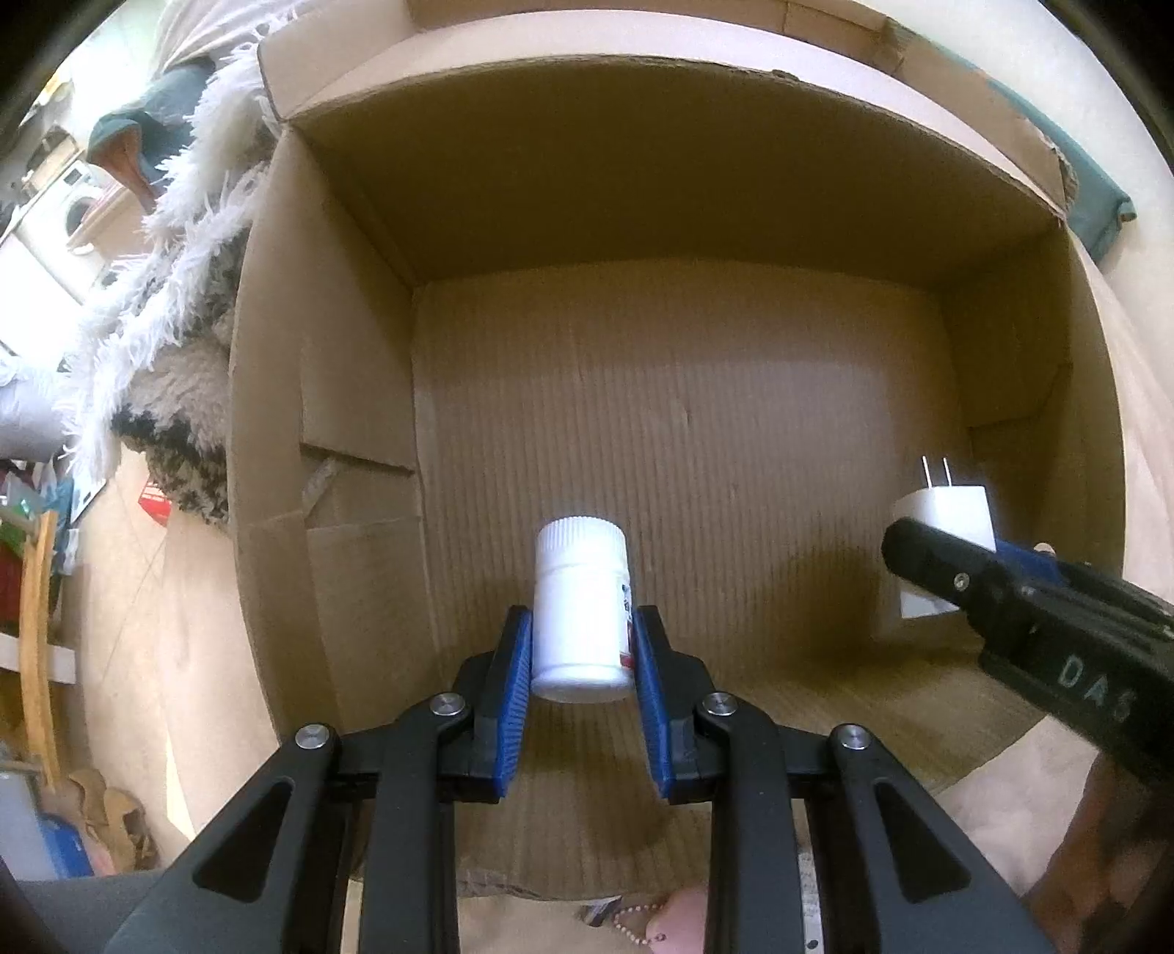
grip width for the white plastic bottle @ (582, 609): 2.4 cm
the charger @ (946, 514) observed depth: 10.9 cm
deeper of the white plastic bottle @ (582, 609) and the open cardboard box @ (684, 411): the open cardboard box
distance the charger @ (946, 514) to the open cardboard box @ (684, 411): 10.3 cm
